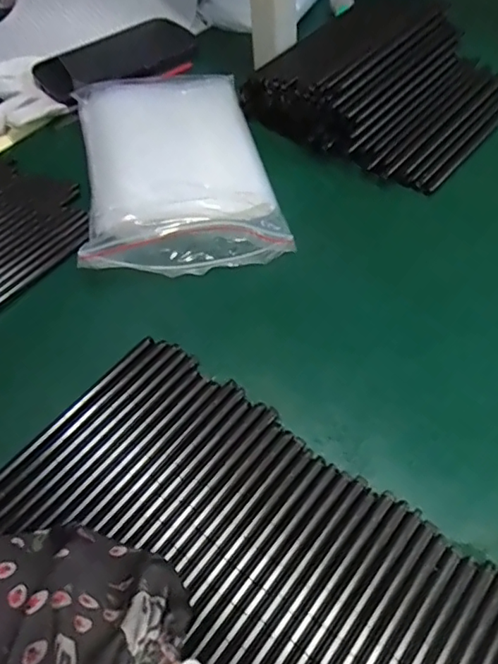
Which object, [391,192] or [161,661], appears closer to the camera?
[161,661]

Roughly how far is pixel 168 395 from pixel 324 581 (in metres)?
0.137

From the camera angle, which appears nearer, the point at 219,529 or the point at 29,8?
the point at 219,529

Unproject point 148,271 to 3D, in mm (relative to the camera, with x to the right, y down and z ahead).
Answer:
(-73, -44, 394)

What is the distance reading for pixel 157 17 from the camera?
24.15 inches

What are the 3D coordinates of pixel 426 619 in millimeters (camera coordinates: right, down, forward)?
(82, 133, 257)

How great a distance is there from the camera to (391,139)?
455mm

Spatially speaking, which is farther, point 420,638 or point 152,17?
point 152,17

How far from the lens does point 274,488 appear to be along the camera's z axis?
0.299 meters

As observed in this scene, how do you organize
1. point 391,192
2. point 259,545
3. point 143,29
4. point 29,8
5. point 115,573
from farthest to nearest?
point 29,8
point 143,29
point 391,192
point 259,545
point 115,573

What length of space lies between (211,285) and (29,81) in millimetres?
353

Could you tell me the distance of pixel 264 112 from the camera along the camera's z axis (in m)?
0.485

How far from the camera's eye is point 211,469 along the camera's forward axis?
1.006 feet

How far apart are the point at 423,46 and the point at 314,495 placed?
16.49 inches

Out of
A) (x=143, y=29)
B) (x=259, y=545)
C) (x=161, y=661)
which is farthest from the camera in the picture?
(x=143, y=29)

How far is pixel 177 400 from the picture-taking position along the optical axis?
33.3 centimetres

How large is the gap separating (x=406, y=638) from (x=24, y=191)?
0.434 metres

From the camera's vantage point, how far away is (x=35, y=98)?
1.746 ft

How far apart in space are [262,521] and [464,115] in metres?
0.392

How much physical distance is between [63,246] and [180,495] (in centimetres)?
23.0

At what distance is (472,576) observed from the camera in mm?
267

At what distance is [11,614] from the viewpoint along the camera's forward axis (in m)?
0.195

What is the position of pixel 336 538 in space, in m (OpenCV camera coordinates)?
(0.044, 0.105, 0.280)
